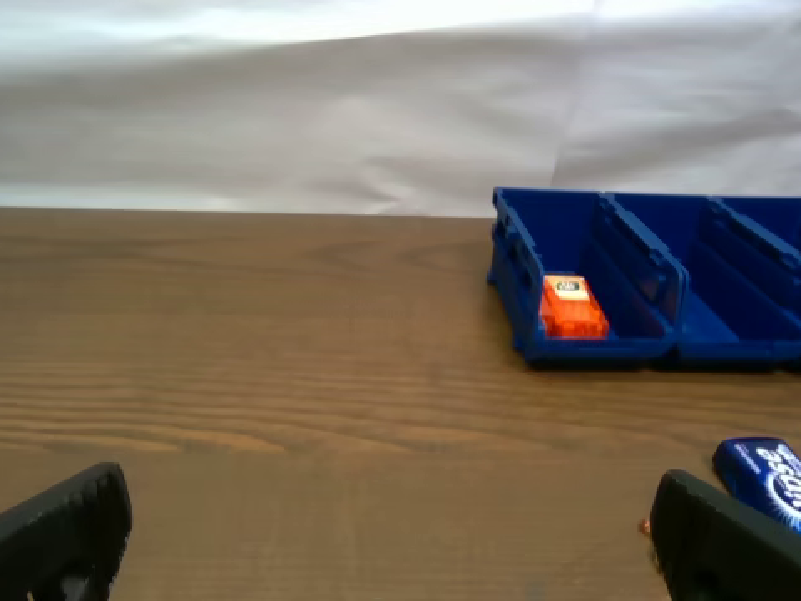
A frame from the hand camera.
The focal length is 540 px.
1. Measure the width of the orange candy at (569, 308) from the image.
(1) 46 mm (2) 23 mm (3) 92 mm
(1) 46 mm
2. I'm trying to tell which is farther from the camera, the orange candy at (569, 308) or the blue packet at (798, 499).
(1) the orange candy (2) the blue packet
(1) the orange candy
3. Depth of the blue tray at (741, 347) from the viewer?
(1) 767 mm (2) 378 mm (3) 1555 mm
(2) 378 mm
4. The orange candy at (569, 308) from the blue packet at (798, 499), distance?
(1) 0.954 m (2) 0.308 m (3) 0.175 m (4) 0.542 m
(3) 0.175 m
